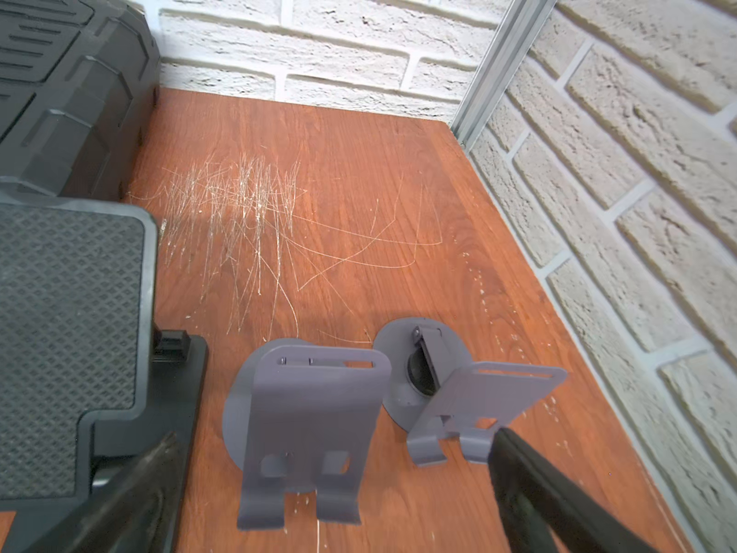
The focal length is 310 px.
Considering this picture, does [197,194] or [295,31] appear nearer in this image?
[197,194]

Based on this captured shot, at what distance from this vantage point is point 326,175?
0.332 metres

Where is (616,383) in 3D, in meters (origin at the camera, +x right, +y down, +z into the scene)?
(0.223, 0.090, 0.308)

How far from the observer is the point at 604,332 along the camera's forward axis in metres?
0.317

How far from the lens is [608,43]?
1.013 feet

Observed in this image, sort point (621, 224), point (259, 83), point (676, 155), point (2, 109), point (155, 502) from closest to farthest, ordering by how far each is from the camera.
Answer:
point (155, 502) < point (2, 109) < point (676, 155) < point (621, 224) < point (259, 83)

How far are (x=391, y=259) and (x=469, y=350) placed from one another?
0.315 feet

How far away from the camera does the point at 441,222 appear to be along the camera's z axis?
338 mm

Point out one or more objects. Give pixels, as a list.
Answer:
- grey phone stand (308, 431)

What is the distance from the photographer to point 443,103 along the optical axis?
45.5cm

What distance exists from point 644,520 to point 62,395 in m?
0.333

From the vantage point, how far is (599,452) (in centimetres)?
24.7

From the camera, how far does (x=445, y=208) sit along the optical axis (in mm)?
352

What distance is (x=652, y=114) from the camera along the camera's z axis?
0.279 meters

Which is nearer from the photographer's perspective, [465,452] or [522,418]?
[465,452]

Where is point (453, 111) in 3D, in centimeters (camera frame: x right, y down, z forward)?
(12.2, -22.7, 46.9)

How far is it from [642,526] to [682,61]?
0.314 meters

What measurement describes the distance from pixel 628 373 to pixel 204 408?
347 millimetres
